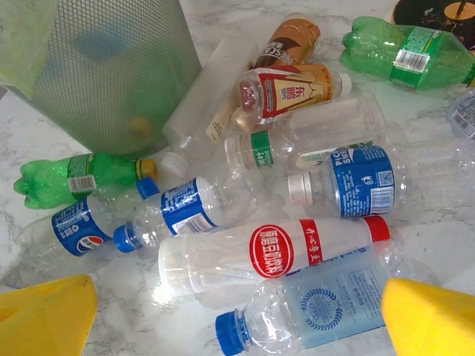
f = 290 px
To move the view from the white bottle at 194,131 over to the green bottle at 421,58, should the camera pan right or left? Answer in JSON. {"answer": "right"}
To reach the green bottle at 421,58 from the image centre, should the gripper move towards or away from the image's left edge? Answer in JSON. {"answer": "away from"}
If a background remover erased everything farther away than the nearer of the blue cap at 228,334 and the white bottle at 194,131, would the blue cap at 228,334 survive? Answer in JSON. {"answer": "yes"}
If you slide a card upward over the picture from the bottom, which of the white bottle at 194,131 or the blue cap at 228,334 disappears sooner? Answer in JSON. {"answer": "the blue cap"}
